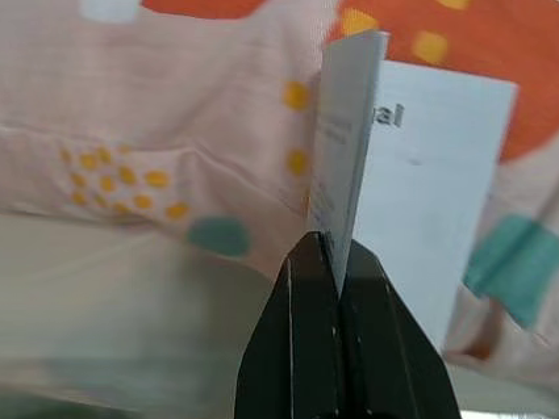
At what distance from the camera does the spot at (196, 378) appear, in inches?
Around 12.3 in.
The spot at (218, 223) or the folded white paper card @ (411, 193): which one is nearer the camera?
The folded white paper card @ (411, 193).
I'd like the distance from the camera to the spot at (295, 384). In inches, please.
Around 2.7 in.
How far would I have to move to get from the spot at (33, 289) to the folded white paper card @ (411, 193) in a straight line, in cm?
Around 26.8 cm.
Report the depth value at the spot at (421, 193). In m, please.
Around 0.154 m.
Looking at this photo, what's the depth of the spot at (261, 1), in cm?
Around 16.7 cm.
